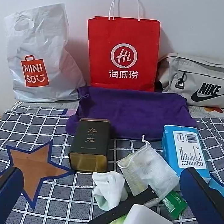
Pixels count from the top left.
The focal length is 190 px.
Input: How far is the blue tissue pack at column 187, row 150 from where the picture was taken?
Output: 0.37 metres
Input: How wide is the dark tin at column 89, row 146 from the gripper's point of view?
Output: 0.08 metres
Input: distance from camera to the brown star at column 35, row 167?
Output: 0.40 metres
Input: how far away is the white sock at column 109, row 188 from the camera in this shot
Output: 0.31 metres
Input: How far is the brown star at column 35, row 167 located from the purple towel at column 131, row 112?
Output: 0.33 metres
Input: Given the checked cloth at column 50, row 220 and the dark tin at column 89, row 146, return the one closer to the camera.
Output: the checked cloth
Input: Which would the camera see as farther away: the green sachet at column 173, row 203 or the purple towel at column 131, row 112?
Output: the purple towel
